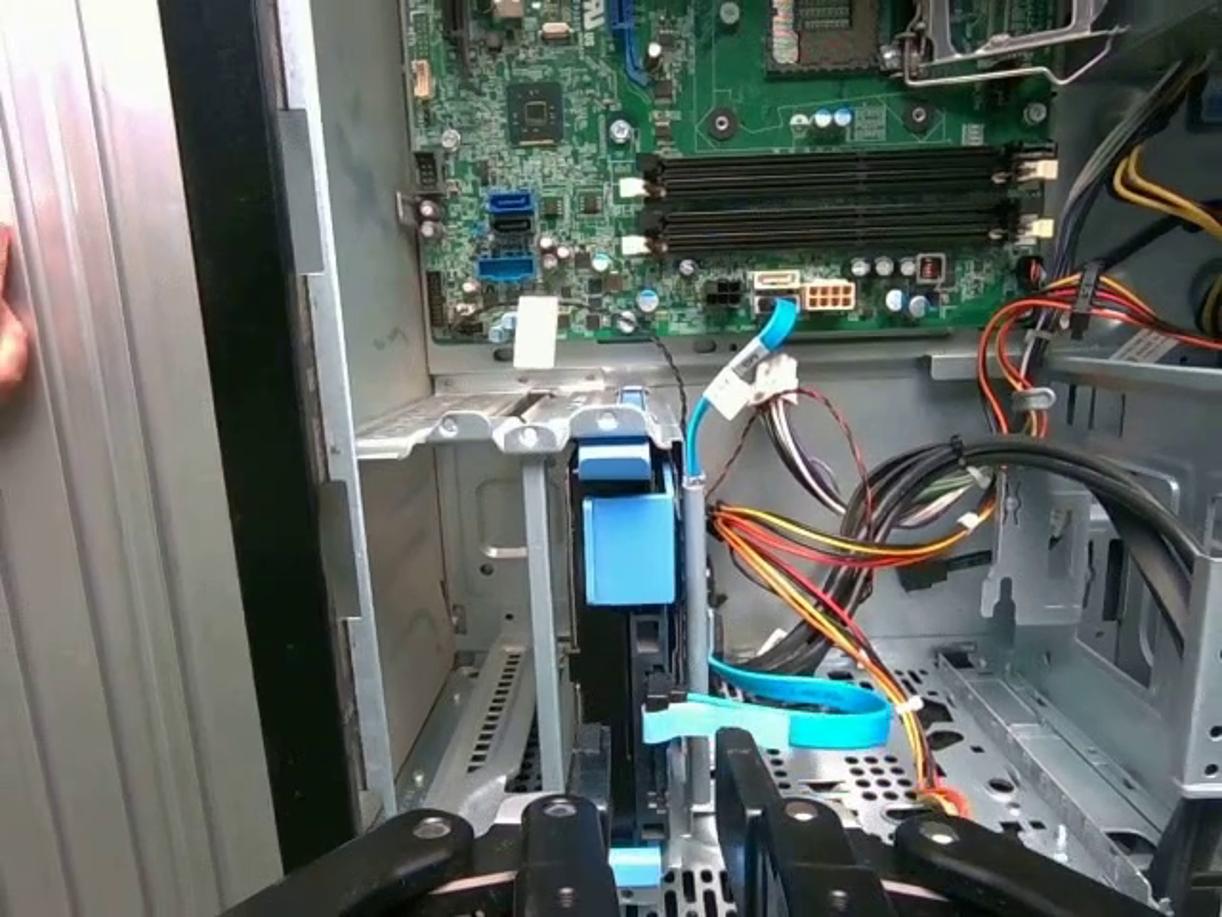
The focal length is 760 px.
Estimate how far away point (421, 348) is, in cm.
30.5
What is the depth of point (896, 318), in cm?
30.2
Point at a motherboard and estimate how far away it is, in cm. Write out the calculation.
Location: (766, 190)
Endpoints: (417, 170), (1054, 170)
Size in the image = 1054 − 417 = 637 px
Physical size ≈ 23.6 cm
Distance from the camera = focal length × physical size / size in the image = 760 × 23.6 / 637 = 28.2 cm
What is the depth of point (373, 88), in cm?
25.6
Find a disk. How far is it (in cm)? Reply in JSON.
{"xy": [629, 545], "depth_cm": 17.7}
